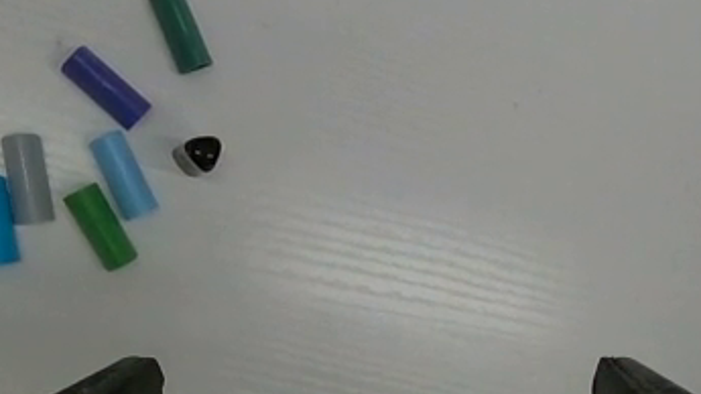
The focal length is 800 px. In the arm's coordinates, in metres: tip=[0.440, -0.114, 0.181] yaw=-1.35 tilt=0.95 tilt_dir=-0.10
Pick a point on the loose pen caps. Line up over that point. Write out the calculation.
Loose pen caps: pixel (122, 175)
Where the gripper would land: (215, 326)
Error right in the image ≈ -0.033 m
Error up in the image ≈ 0.054 m
Image right, in the arm's axes = (cos(yaw), sin(yaw)) = (cos(-1.35), sin(-1.35)) = (0.219, -0.976)
Image up, in the arm's axes = (-sin(yaw), cos(yaw)) = (0.976, 0.219)
Move = error right × image right + error up × image up = -0.033 × (0.219, -0.976) + 0.054 × (0.976, 0.219) = (0.045, 0.044) m
Target = tip + move = (0.440, -0.114) + (0.045, 0.044) = (0.485, -0.070) m
Distance to move = √(0.045² + 0.044²) = 0.063 m
Lined up before moving (within 0.02 m)? 0.063 ≥ 0.02, so no
